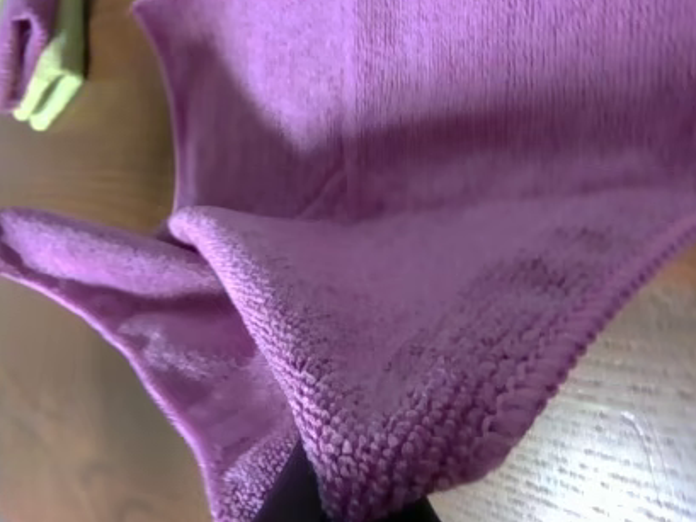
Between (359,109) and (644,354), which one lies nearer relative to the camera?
(644,354)

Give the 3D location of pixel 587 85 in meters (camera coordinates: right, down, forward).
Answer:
(0.066, -0.049, 0.152)

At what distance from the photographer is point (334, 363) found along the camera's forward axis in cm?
9.6

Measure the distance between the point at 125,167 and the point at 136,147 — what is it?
2.7 cm

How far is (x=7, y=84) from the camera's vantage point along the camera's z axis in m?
0.497

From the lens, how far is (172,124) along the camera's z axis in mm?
330

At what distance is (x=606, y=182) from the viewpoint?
147 mm

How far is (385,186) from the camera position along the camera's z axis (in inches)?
8.21

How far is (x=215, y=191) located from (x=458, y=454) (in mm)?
254

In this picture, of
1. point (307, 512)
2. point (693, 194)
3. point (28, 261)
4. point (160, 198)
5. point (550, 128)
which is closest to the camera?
point (307, 512)

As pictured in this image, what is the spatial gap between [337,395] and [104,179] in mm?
434

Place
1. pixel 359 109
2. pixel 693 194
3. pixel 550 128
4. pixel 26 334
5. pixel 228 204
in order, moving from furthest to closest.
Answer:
pixel 26 334, pixel 228 204, pixel 359 109, pixel 550 128, pixel 693 194

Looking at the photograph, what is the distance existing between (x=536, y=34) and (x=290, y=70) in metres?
0.124

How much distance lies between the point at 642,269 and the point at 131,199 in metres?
0.380

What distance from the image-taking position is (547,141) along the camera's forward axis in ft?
0.528

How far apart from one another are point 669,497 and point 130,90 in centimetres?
41.4

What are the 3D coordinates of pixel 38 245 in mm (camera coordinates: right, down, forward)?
(-137, -7, 242)

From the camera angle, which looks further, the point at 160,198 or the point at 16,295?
the point at 16,295

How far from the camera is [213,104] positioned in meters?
0.305

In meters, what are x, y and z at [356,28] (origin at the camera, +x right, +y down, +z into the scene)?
(0.003, -0.093, 0.218)

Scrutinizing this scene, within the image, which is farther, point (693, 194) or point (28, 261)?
point (28, 261)

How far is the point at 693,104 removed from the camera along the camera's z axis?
13.3cm

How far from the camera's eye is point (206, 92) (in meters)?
0.309
